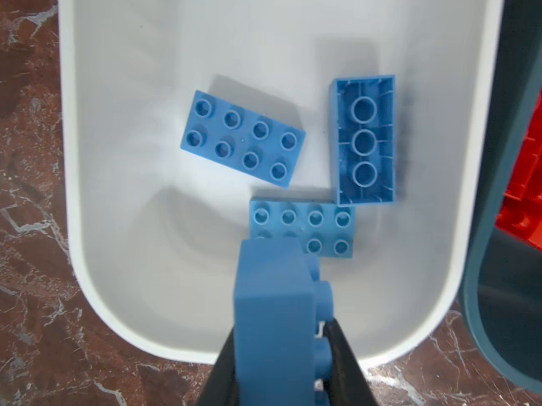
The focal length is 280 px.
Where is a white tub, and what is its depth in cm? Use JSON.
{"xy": [246, 13], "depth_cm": 16.3}
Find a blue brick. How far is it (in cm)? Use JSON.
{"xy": [230, 135], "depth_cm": 15.3}
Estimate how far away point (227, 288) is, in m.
0.163
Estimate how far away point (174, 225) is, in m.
0.171
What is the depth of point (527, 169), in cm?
15.0
